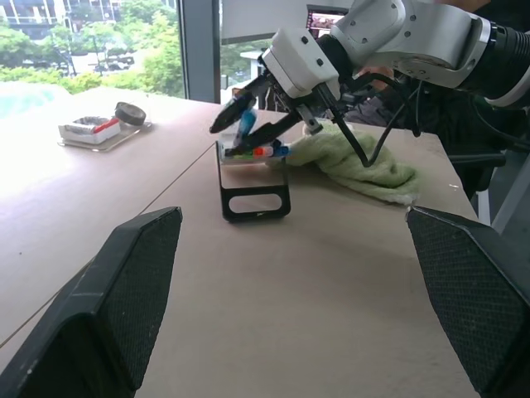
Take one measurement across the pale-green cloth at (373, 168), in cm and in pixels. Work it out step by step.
True size ≈ 16.0 cm
Opposite edges: (299, 139), (418, 186)
Size in pixels = √((418 - 299)² + (186 - 139)²) = 128 px
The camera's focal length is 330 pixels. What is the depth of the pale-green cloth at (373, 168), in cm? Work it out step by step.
Depth = focal length · true size / size in pixels = 330 · 16.0 / 128 = 41.2 cm
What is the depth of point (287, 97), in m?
0.284
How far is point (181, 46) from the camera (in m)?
1.202
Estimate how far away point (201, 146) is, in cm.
51.8
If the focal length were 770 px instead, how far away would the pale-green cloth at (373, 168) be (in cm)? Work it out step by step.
Depth = focal length · true size / size in pixels = 770 · 16.0 / 128 = 96.2 cm
